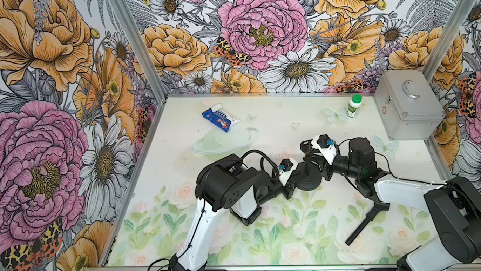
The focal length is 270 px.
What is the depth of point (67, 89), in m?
0.71
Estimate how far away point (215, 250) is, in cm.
81.5
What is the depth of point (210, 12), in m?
0.96
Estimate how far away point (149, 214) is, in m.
0.89
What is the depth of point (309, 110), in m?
1.19
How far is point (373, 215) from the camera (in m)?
0.87
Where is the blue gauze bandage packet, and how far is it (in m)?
(224, 120), 1.098 m
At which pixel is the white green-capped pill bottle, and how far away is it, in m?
(355, 102), 1.091 m
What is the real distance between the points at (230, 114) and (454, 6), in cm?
94.0
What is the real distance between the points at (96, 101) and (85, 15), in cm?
25.6
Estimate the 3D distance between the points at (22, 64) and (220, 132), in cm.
63.0
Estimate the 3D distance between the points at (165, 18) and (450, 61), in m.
1.10
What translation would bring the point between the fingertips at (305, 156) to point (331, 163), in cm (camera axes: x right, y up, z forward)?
7.0, -1.0, -8.1
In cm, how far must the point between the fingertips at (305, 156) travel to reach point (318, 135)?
12.7
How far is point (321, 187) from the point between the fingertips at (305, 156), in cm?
15.5
